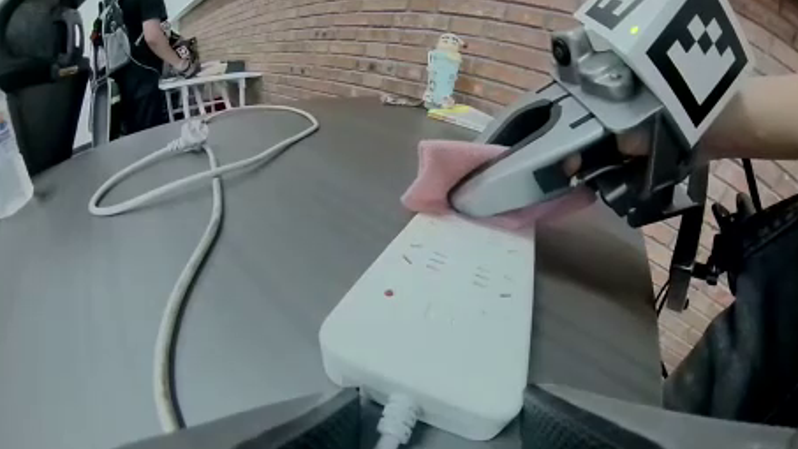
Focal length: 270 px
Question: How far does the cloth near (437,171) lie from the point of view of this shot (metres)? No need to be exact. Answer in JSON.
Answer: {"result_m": 0.16}

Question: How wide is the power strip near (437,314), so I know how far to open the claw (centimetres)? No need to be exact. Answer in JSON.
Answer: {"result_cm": 8}

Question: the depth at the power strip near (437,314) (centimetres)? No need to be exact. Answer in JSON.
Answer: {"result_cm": 11}

